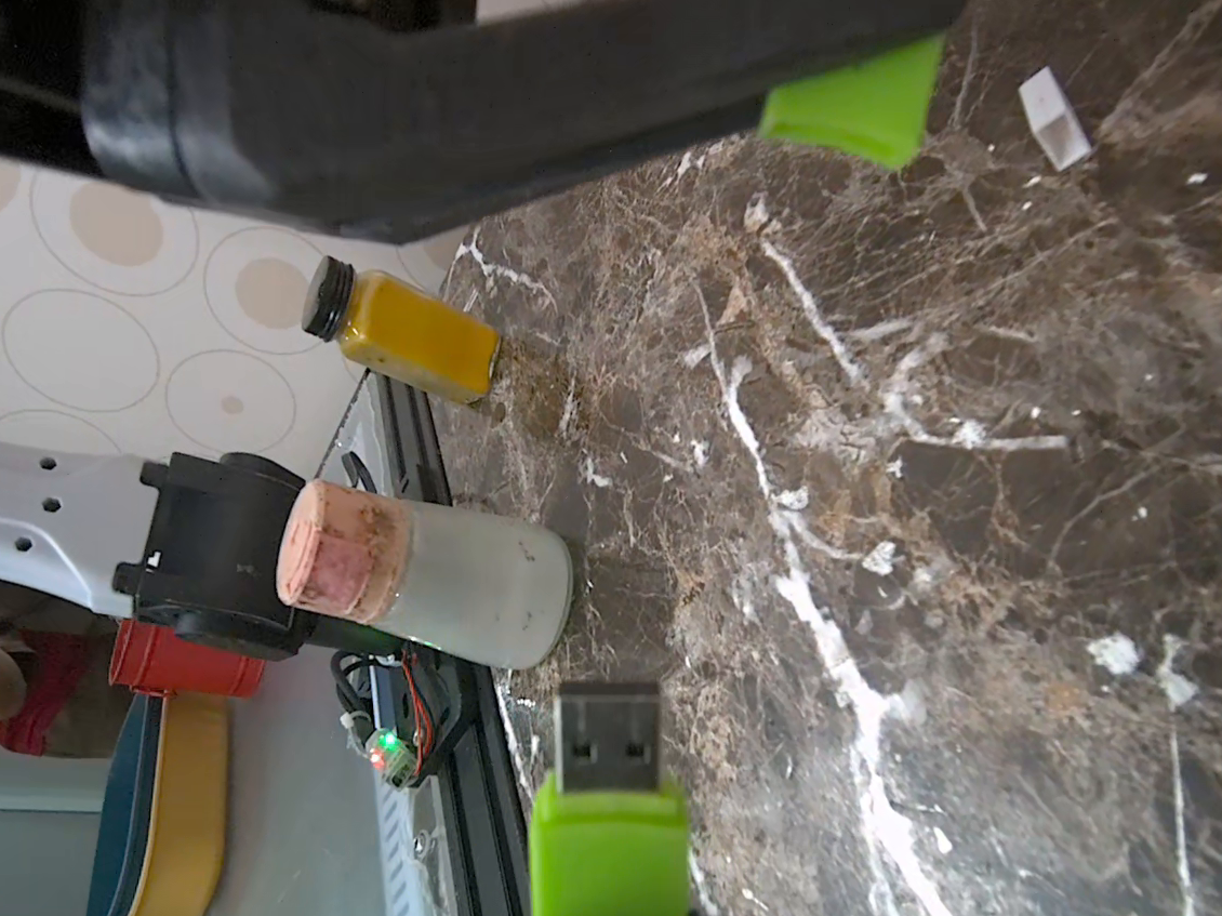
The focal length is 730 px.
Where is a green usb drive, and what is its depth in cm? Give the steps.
Position in the image: (608, 871)
Opposite edges: (531, 893), (690, 893)
Apparent span = 690 − 531 = 159 px
Actual span ≈ 1.8 cm
Depth = focal length × actual span / apparent span = 730 × 1.8 / 159 = 8.3 cm
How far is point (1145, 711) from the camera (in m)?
0.153
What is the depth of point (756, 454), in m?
0.258
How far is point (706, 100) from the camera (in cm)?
7.8
